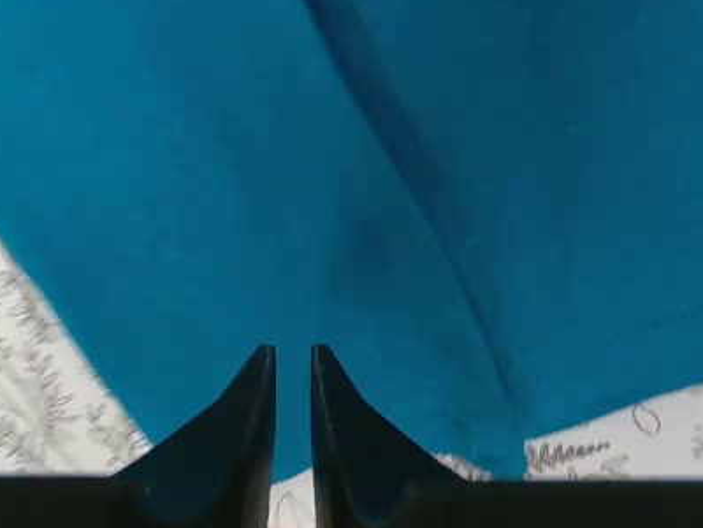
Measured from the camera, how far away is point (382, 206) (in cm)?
16.9

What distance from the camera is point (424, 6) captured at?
14.5cm

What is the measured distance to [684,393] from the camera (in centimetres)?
18.1

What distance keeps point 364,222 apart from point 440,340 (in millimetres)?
38

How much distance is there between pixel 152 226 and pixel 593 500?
161mm

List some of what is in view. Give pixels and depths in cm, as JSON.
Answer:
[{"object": "flat teal cloth", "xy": [262, 51], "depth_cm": 15.4}]

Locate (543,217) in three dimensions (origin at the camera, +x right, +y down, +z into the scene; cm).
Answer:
(4.4, -1.1, 16.4)

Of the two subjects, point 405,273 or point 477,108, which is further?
point 405,273

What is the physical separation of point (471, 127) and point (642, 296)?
2.32 inches

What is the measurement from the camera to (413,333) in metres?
0.184

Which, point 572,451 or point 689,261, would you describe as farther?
point 572,451

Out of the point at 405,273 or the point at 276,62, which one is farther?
the point at 405,273

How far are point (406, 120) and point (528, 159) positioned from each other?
2.8 centimetres

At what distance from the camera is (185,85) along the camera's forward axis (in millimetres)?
160

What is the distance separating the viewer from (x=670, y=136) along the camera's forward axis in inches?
5.96

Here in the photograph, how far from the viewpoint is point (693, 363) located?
177 millimetres

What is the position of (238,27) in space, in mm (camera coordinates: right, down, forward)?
(-25, -52, 152)

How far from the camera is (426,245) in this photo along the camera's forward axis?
6.75 inches
